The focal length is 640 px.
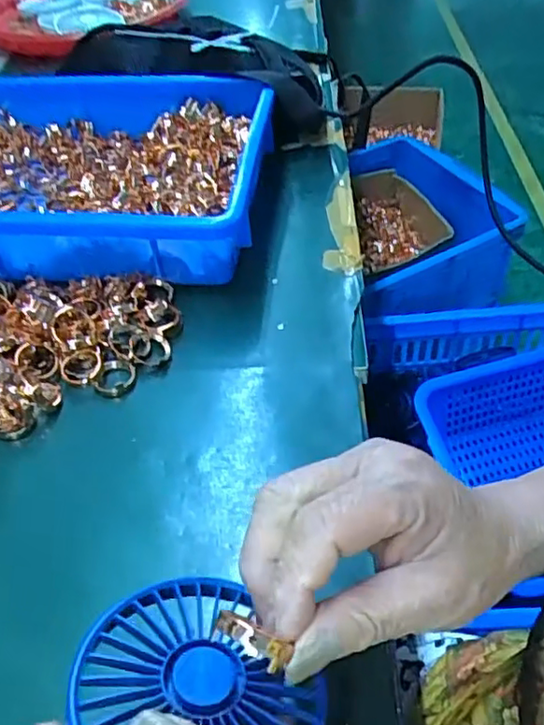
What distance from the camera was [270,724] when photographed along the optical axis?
0.684 feet

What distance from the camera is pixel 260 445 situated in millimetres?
373

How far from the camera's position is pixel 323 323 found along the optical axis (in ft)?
1.439

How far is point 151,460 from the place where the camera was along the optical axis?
36.9 cm

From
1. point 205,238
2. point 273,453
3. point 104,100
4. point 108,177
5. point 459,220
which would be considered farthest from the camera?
point 459,220

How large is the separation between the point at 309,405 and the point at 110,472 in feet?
0.409

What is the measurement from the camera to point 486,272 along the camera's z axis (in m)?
1.239

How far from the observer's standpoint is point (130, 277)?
1.497 feet

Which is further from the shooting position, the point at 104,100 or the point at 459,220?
the point at 459,220

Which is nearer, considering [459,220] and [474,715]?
[474,715]

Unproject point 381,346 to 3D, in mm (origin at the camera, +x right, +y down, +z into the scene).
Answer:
(165, -24, 958)

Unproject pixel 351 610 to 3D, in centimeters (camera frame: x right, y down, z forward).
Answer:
(2.7, 8.2, 20.7)

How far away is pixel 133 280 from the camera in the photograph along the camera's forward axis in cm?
45.6

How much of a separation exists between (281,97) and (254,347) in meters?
0.254

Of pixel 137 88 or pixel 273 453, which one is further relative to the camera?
pixel 137 88

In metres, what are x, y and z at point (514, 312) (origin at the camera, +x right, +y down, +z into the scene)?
(0.352, -0.072, 0.924)

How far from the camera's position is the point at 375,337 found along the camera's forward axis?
3.051ft

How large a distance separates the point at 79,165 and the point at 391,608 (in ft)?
1.571

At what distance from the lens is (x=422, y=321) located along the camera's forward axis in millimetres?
921

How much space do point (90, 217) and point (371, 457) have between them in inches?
11.01

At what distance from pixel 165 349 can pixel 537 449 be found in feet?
2.050

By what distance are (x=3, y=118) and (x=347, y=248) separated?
0.330 metres

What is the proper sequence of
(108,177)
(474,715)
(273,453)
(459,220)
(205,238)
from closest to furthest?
(474,715)
(273,453)
(205,238)
(108,177)
(459,220)
